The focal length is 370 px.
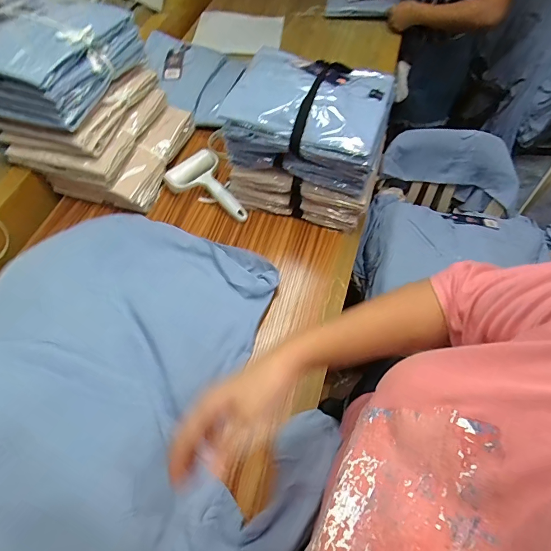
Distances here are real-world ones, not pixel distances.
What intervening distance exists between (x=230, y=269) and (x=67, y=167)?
1.162 feet

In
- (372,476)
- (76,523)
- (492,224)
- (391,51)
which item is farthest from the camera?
(391,51)

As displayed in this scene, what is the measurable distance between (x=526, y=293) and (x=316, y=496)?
0.33 m

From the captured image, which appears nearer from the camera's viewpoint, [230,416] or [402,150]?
[230,416]

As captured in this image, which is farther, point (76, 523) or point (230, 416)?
point (76, 523)

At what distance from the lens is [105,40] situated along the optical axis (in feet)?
2.14

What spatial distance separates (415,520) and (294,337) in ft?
0.56

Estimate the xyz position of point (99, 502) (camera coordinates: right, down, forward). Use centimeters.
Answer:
(-20.5, 26.5, 42.8)

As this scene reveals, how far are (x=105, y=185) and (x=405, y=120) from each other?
3.432 ft

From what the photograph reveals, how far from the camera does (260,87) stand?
620 millimetres

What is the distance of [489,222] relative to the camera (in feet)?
3.36

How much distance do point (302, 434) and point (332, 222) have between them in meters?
0.40

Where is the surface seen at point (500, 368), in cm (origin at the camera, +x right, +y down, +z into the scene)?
(14.2, 5.8, 23.1)

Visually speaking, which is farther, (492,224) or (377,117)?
(492,224)

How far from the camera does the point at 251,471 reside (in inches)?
20.71

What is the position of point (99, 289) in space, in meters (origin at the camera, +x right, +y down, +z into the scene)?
(-0.280, 0.022, 0.583)

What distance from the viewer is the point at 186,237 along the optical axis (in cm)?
70.5

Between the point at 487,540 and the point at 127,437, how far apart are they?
0.42 meters

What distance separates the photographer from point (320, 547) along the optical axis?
0.836 ft

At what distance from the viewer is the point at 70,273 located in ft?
1.90

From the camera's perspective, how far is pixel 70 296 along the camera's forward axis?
55.6 cm

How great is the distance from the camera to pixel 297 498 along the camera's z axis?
17.41 inches

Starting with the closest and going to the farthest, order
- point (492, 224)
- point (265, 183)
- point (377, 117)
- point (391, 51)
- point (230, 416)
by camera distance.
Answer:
point (230, 416) < point (377, 117) < point (265, 183) < point (492, 224) < point (391, 51)
